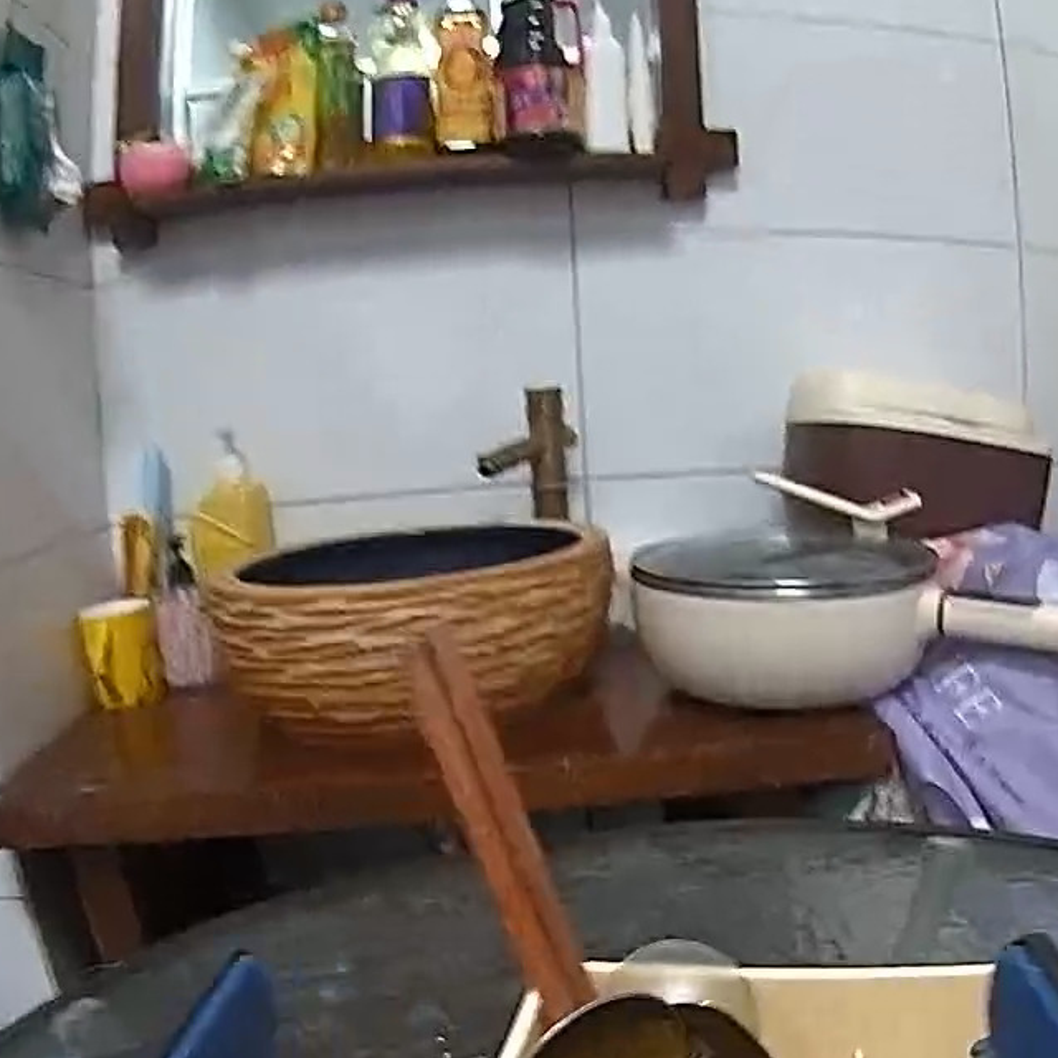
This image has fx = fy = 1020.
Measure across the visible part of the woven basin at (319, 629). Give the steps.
True size ≈ 34.9 cm
Edges: (218, 655), (607, 607)
Size in pixels = √((607 - 218)² + (655 - 607)²) = 392 px
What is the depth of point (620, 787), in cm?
80.4
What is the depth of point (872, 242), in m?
1.189
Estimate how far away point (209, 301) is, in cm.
108.8
